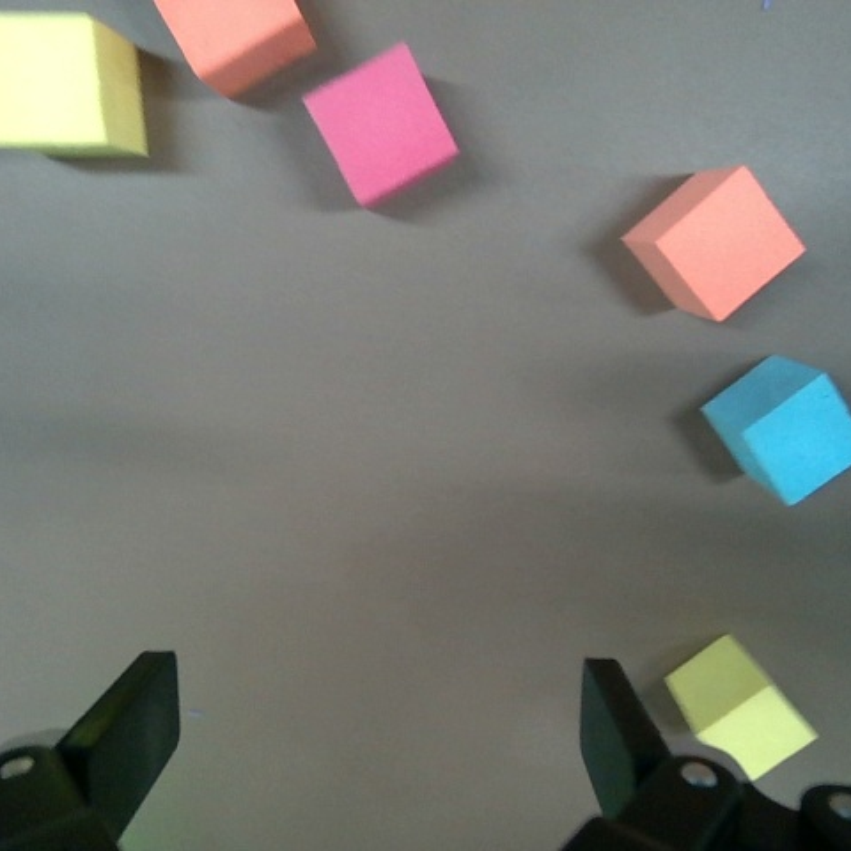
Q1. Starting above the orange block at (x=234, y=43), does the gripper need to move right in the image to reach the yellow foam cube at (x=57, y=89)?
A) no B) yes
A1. A

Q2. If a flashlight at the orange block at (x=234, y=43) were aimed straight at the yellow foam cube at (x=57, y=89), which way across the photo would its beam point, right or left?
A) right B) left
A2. B

